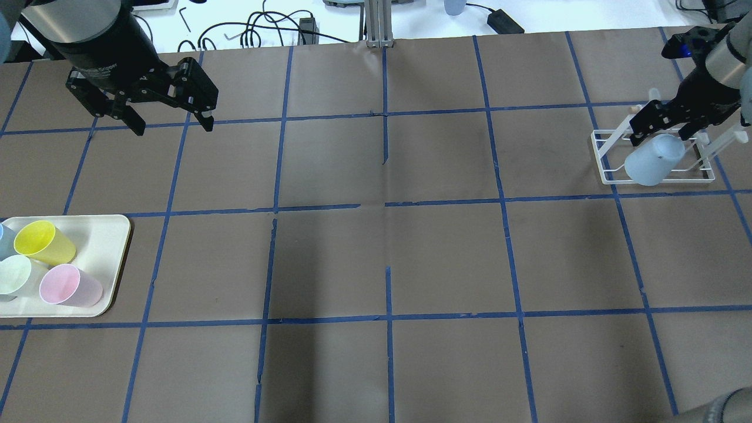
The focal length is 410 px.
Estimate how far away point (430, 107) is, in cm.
98.5
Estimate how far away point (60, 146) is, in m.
1.00
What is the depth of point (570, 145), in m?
0.92
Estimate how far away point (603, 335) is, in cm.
75.2
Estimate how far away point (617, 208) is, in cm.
85.6
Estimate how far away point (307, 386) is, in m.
0.74
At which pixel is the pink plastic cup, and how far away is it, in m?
(67, 285), 0.807 m
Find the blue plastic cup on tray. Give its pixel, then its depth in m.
(7, 249), 0.819 m
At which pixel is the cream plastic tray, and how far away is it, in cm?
(100, 241), 87.8 cm
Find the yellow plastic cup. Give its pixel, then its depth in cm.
(40, 240), 84.3 cm
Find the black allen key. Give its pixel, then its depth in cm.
(180, 12), 128.8 cm
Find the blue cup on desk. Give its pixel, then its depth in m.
(454, 7), 1.187 m
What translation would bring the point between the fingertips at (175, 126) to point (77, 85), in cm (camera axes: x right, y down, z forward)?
-6.2, -2.6, -8.9
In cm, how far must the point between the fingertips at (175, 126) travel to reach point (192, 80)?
11.4
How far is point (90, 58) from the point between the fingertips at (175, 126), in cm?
15.9
